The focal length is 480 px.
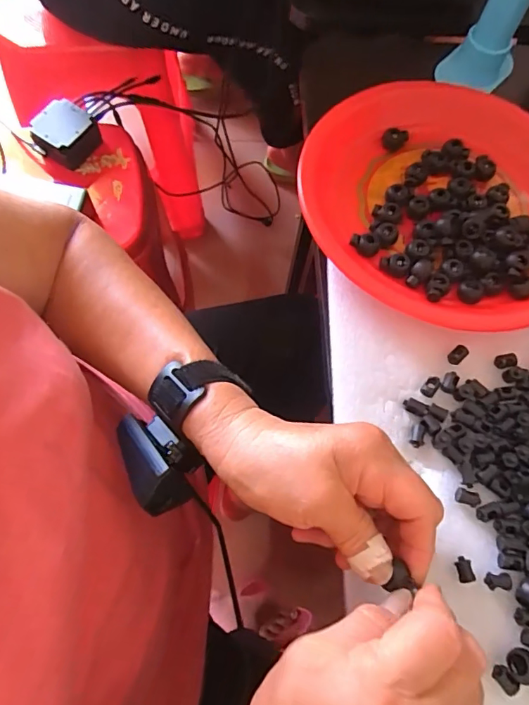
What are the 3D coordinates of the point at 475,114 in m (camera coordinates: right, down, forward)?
(0.179, -0.202, 0.412)

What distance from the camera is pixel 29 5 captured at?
1.411 meters

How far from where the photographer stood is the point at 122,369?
328 mm

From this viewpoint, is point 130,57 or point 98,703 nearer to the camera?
point 98,703

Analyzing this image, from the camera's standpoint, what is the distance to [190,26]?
0.748 meters

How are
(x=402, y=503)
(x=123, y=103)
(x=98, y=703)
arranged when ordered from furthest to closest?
(x=123, y=103) > (x=98, y=703) > (x=402, y=503)

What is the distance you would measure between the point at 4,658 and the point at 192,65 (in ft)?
4.303

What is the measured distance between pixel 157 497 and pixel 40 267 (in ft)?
0.569

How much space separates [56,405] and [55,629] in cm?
11.4

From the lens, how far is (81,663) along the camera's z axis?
26.4 cm

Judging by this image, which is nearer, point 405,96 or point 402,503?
point 402,503

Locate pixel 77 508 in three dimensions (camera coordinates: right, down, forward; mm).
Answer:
(-105, 87, 270)

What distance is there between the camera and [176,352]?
0.316 m

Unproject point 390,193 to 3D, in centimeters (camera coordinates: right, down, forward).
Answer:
(9.8, -12.4, 37.8)

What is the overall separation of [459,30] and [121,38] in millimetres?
528

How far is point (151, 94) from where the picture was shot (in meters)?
0.854

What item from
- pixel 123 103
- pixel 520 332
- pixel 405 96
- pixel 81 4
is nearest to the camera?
pixel 520 332

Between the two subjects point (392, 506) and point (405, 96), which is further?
point (405, 96)

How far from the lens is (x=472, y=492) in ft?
1.012

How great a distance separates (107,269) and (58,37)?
658 millimetres

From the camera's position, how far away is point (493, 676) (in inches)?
10.74

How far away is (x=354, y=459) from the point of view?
243mm

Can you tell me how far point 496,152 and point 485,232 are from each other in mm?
94
